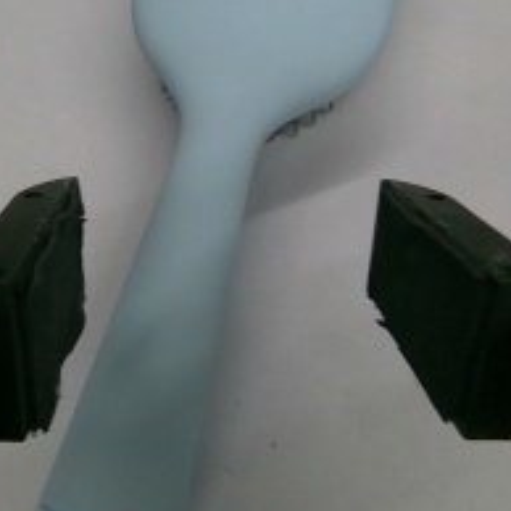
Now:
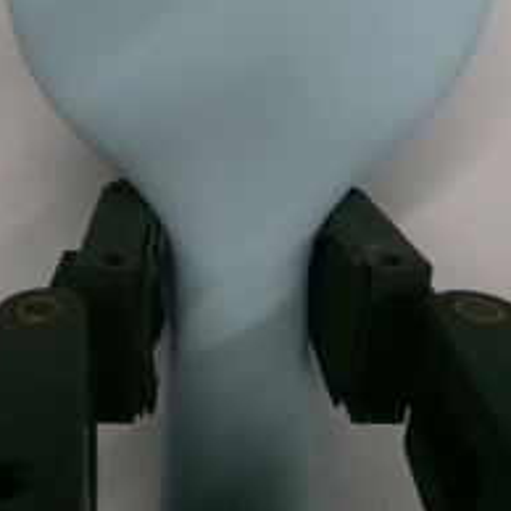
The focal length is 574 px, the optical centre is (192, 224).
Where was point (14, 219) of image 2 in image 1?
[84, 137]
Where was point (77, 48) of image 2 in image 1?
[160, 19]
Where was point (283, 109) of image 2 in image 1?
[260, 70]
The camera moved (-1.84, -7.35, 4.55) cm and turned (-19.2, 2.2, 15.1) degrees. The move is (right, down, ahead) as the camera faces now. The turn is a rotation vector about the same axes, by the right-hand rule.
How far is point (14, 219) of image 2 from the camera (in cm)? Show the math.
In image 1: (84, 137)
Lens distortion: small
With the camera's turn undone = (84, 137) rotated by (19.2, -2.2, -15.1) degrees = (0, -38)
Parallax in y = -38 − 219 = -257 px
Pixels from centre = -38 − 224 = -262 px
Depth = (focal length × move down − pixels from centre × move ahead) ÷ parallax = (574 × (-7.35) − (-262) × 4.55) ÷ (-257) = (-4218.9 − (-1192.1)) ÷ (-257) = -3026.8 ÷ (-257) = 11.8 cm
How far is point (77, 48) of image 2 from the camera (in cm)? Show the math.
In image 1: (160, 19)
Lens distortion: small
With the camera's turn undone = (160, 19) rotated by (19.2, -2.2, -15.1) degrees = (37, -214)
Parallax in y = -214 − 48 = -262 px
Pixels from centre = -214 − 224 = -438 px
Depth = (focal length × move down − pixels from centre × move ahead) ÷ parallax = (574 × (-7.35) − (-438) × 4.55) ÷ (-262) = (-4218.9 − (-1992.9)) ÷ (-262) = -2226 ÷ (-262) = 8.5 cm
